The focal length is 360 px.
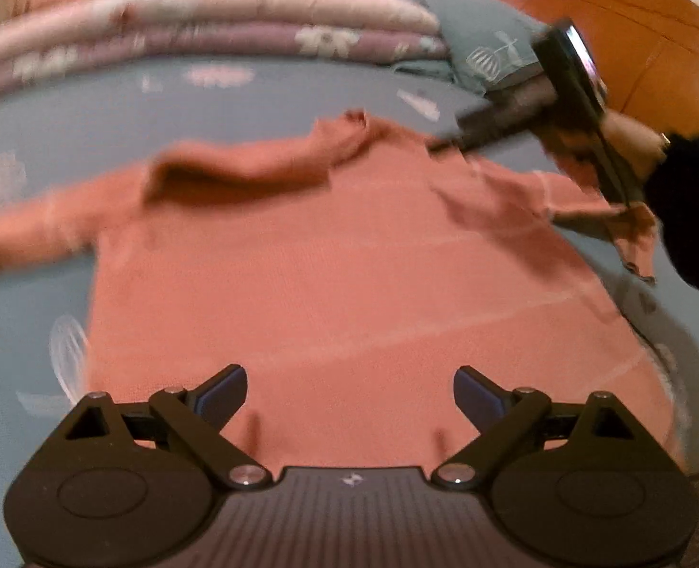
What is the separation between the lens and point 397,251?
0.290 meters

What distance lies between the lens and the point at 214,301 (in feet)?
0.720

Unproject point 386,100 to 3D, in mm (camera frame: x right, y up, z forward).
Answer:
(67, 340, 600)

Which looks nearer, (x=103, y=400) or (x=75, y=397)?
(x=103, y=400)

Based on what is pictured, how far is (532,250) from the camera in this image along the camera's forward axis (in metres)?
0.327

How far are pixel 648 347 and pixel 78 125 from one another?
788 millimetres

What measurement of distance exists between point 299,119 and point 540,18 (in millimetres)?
1007

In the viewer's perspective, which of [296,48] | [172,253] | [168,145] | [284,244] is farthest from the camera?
[296,48]

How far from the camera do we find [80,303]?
0.197m

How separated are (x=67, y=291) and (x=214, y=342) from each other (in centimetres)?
12.9

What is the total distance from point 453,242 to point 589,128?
0.162 metres

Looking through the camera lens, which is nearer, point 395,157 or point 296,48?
point 395,157

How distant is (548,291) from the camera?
291 millimetres

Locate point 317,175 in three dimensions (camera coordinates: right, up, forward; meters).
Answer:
(-0.031, 0.105, 0.336)

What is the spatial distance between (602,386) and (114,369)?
0.345 meters

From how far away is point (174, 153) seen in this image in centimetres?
24.9

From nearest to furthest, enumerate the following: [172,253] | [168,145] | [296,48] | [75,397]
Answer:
[75,397] → [172,253] → [168,145] → [296,48]

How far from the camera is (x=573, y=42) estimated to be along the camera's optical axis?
0.184m

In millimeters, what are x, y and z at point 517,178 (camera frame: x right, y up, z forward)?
(204, 129, 388)

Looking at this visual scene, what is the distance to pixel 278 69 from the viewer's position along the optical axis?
0.646 metres

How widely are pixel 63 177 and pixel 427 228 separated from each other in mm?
394

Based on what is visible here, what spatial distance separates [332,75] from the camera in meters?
0.674
